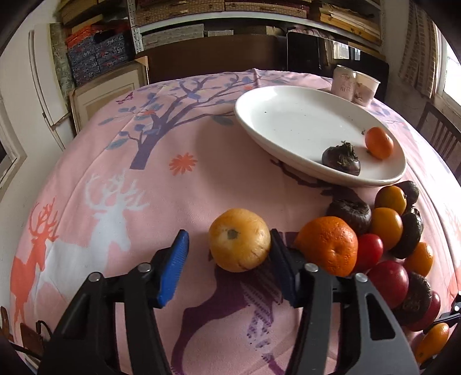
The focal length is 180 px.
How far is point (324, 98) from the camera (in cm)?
27.2
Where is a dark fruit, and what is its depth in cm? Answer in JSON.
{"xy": [356, 214], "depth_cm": 10.8}
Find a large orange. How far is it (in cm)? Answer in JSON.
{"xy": [327, 242], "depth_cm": 8.7}
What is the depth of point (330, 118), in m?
0.251
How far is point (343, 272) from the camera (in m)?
0.081
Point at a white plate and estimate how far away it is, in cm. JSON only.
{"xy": [295, 123], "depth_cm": 23.6}
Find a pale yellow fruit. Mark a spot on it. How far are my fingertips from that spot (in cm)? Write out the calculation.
Where the fingertips would meet: at (227, 236), depth ≈ 13.1 cm
Pale yellow fruit: at (239, 236), depth ≈ 9.9 cm
Ahead = object depth - fingertip depth = 9.9 - 13.1 = -3.2 cm
Right of the fingertips ≈ 0.7 cm
Down from the fingertips ≈ -0.8 cm
Total distance = sqrt(ahead^2 + right^2 + down^2) = sqrt((-3.2)^2 + 0.7^2 + (-0.8)^2) = 3.4 cm
